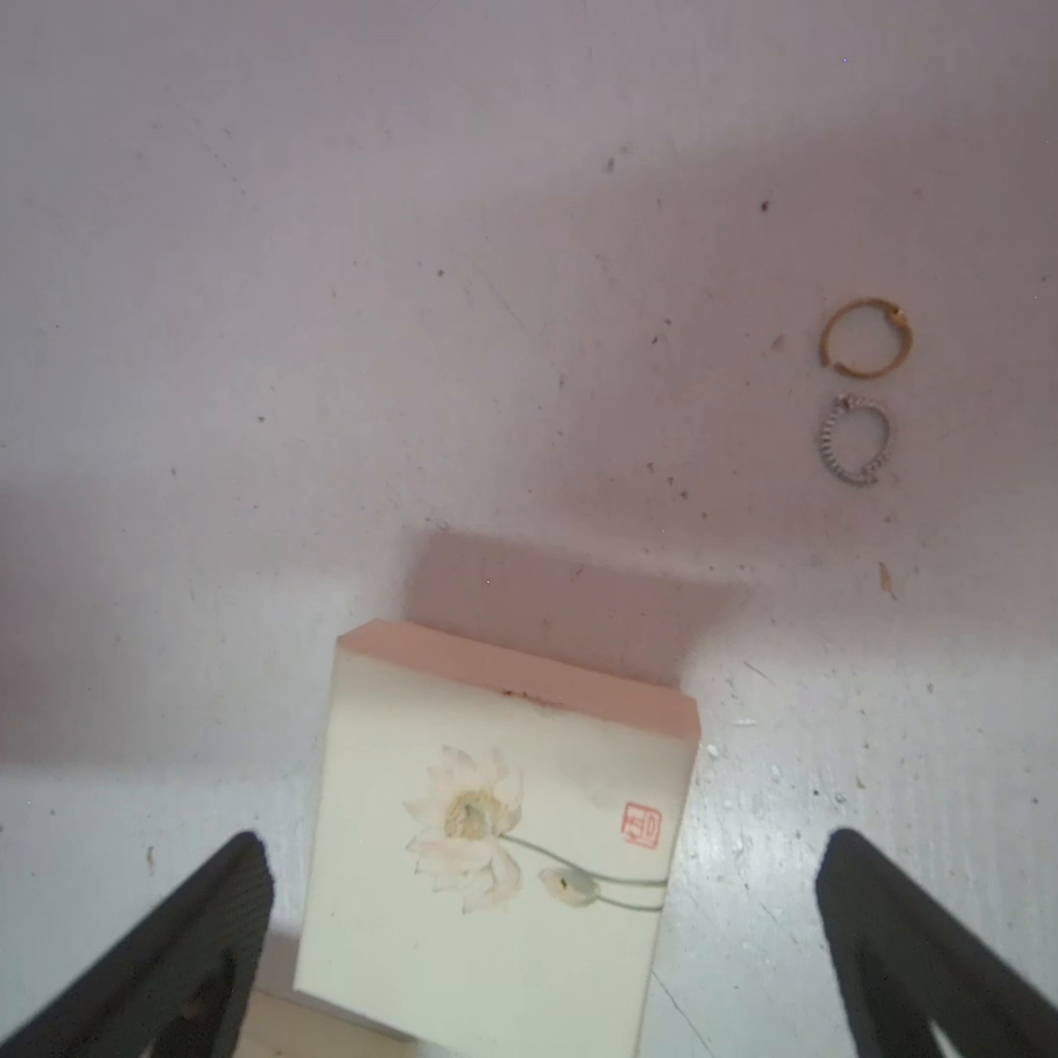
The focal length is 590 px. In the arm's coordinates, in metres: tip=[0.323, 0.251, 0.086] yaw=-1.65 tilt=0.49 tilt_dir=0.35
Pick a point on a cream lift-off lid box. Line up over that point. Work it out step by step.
Cream lift-off lid box: pixel (503, 823)
Going straight down, the gripper lands at: (588, 761)
Error right in the picture ≈ -0.021 m
Error up in the picture ≈ -0.017 m
Picture right, in the arm's axes = (cos(yaw), sin(yaw)) = (cos(-1.65), sin(-1.65)) = (-0.079, -0.997)
Picture up, in the arm's axes = (-sin(yaw), cos(yaw)) = (0.997, -0.079)
Move = error right * picture right + error up * picture up = -0.021 * (-0.079, -0.997) + (-0.017) * (0.997, -0.079) = (-0.015, 0.022) m
Goal = tip + move = (0.323, 0.251) + (-0.015, 0.022) = (0.308, 0.273) m
Distance to move = sqrt((-0.015)^2 + 0.022^2) = 0.027 m
Lined up before moving (within 0.02 m)? 0.027 >= 0.02, so no
